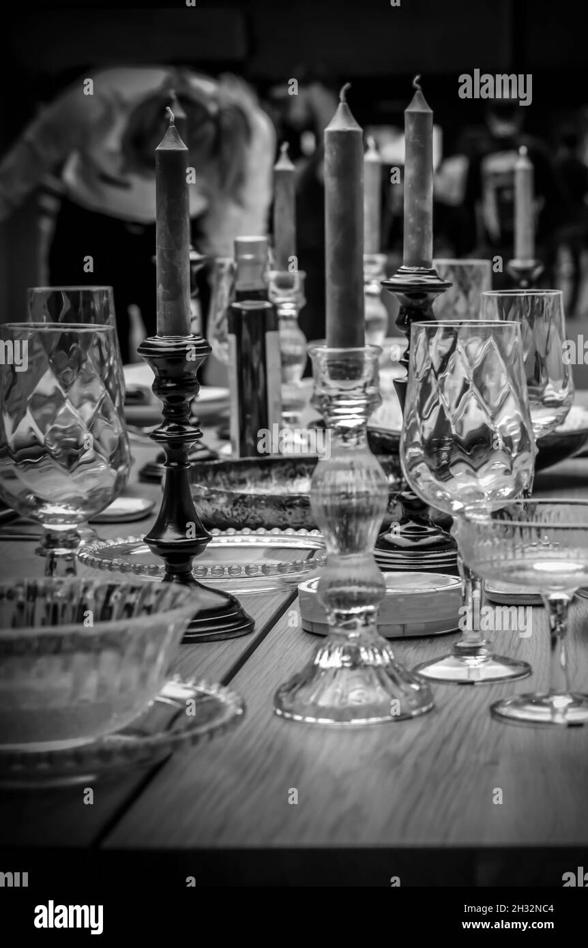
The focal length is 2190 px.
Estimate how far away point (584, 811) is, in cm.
108.3
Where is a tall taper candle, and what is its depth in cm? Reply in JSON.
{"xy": [343, 228], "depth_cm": 120.6}
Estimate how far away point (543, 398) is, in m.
1.588
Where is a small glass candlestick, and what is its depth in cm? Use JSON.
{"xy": [351, 562], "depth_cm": 119.9}
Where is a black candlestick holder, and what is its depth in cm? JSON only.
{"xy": [177, 491], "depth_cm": 137.0}
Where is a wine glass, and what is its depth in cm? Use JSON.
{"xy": [468, 451], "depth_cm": 129.4}
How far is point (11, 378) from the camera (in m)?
1.391
